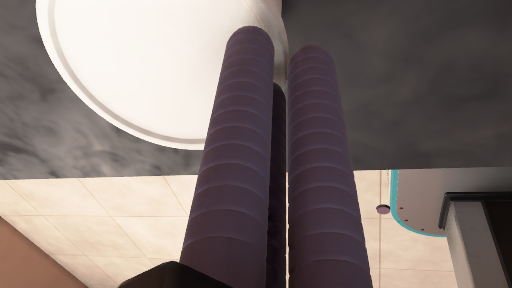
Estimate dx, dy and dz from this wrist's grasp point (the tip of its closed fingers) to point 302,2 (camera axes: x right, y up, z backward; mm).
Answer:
(18, 47, -61)

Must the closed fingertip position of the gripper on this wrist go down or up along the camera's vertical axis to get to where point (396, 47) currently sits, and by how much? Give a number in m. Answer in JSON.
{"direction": "up", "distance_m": 0.025}

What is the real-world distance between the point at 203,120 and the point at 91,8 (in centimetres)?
6.5

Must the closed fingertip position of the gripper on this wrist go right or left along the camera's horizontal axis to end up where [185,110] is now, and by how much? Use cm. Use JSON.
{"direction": "left", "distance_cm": 4.1}

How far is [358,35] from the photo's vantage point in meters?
0.207

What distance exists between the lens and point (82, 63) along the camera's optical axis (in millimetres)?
160

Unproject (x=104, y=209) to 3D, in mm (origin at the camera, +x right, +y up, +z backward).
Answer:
(-696, -301, -1662)

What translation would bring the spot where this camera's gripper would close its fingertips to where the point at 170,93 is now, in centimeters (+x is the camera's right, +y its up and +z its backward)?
(-4.6, -0.8, -2.6)

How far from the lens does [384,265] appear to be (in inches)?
63.60

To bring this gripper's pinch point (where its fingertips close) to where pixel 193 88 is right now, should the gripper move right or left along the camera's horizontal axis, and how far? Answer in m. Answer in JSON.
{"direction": "left", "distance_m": 0.035}

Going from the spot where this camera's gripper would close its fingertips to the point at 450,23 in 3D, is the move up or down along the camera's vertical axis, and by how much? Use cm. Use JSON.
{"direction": "up", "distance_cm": 3.4}

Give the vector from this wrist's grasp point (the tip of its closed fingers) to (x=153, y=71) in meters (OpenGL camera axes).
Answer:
(-0.052, 0.000, -0.019)

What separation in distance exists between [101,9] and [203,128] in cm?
6.7

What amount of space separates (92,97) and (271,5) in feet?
0.322

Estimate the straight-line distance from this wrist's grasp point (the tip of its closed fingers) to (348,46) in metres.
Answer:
0.093

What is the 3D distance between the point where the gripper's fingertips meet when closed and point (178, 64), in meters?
0.042

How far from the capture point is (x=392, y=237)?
144.8cm

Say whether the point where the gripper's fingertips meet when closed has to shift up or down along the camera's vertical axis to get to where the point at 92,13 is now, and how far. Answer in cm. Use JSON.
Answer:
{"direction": "up", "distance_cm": 2.0}

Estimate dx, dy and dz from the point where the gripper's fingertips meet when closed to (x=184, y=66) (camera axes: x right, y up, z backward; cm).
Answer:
(-3.7, 0.1, -1.4)

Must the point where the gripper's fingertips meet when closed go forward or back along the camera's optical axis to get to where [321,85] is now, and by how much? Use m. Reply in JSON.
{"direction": "back", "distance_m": 0.029}
